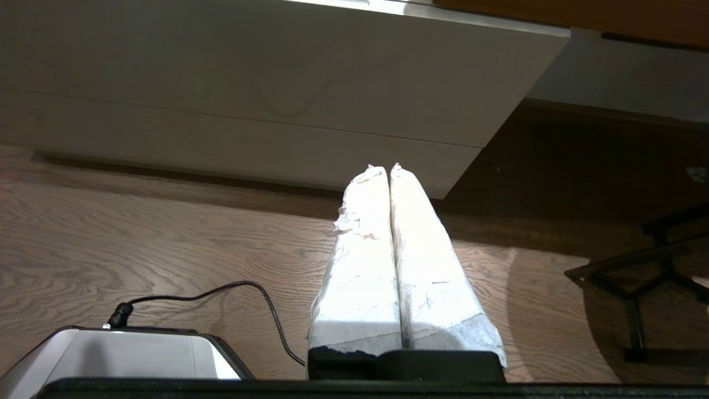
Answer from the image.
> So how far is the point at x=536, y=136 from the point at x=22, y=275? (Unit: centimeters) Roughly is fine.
Just about 138 cm.
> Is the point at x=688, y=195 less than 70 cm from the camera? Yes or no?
no
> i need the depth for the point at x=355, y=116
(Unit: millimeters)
It's about 565 mm away.
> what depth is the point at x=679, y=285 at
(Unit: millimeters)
It's roughly 886 mm from the lens.
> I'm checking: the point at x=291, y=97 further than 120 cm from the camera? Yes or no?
no
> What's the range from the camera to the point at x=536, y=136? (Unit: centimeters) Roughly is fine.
104 cm, roughly.
